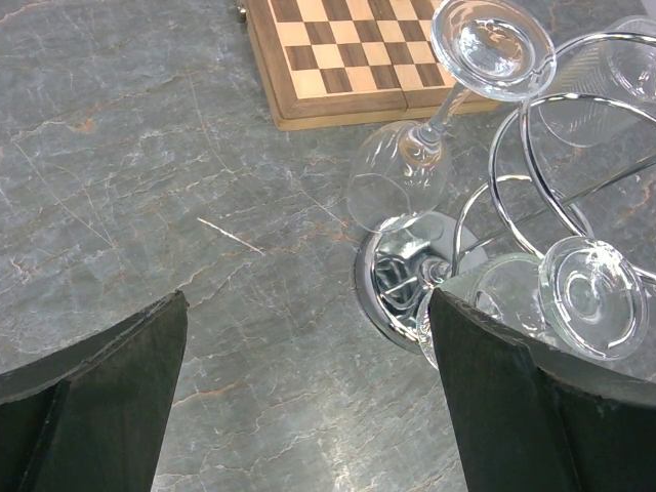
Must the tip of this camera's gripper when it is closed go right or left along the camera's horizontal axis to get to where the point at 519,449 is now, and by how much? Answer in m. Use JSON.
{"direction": "right", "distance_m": 0.044}

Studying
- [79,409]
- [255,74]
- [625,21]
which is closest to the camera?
[79,409]

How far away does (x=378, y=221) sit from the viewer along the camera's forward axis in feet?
1.270

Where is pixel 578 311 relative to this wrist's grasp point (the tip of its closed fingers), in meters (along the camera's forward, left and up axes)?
(0.050, -0.118, -0.010)

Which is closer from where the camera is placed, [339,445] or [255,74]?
[339,445]

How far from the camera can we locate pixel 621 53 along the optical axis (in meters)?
0.288

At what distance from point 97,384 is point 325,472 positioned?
328mm

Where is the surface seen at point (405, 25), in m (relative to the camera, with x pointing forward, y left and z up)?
(0.523, -0.090, 0.259)

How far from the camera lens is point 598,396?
0.066 metres

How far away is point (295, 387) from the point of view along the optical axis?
381 mm

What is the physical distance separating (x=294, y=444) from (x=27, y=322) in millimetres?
234

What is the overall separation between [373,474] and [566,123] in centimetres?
32.6

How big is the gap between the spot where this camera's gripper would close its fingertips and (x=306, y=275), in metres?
0.268

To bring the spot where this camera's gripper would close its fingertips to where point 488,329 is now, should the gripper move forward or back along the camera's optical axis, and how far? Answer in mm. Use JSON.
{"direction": "back", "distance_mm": 42}

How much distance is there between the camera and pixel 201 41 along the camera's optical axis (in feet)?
1.518

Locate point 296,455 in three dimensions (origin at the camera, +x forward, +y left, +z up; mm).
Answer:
(365, 26, -173)

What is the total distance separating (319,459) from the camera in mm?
369

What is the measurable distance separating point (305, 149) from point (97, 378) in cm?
39.6

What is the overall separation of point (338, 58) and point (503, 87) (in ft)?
0.954

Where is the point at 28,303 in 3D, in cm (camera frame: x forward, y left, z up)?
(34.0, 23.7, -4.6)

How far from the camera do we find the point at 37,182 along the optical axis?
37.1 centimetres

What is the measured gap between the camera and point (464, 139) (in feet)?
1.733

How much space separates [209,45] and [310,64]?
0.356 ft

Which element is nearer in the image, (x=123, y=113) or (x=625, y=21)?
(x=123, y=113)

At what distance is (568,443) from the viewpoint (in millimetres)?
71

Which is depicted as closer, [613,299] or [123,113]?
[613,299]

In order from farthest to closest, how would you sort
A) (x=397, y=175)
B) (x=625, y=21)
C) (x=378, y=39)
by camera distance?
(x=625, y=21) > (x=378, y=39) > (x=397, y=175)
